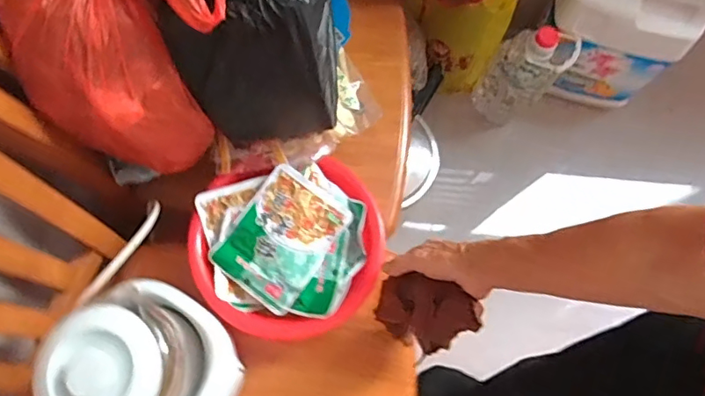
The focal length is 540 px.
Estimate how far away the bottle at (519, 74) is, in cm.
112.9
